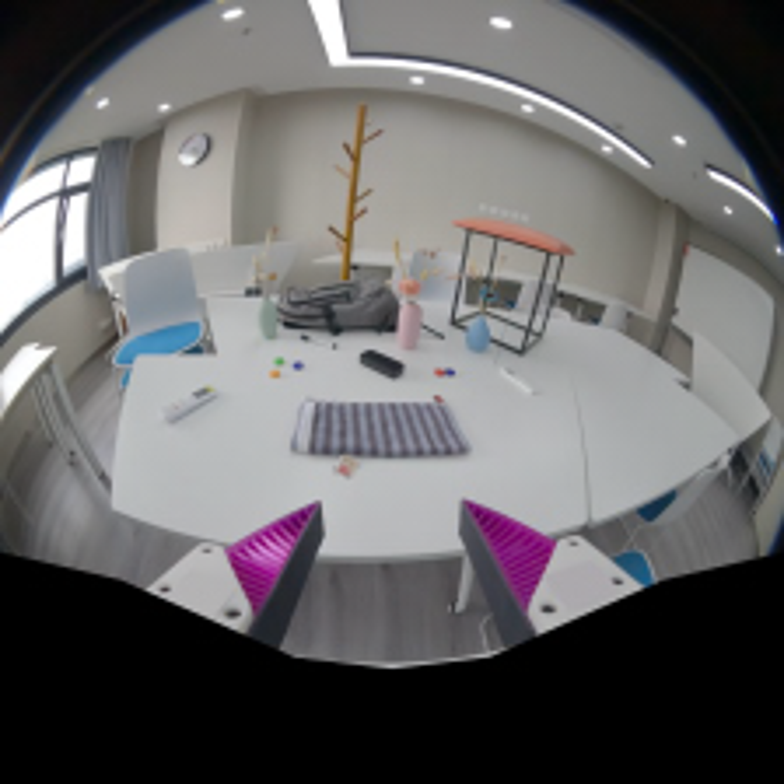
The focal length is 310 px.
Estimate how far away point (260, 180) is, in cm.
225.9
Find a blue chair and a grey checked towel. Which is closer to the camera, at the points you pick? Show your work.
Blue chair: pixel (155, 344), depth ~ 99.8 cm
Grey checked towel: pixel (379, 428), depth ~ 65.2 cm
Depths: 65.2 < 99.8
Closer to the camera: grey checked towel
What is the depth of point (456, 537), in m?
0.45
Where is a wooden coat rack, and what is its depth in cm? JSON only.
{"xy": [355, 176], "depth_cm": 126.3}
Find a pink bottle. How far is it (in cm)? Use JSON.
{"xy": [407, 320], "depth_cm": 96.4}
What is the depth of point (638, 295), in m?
3.21
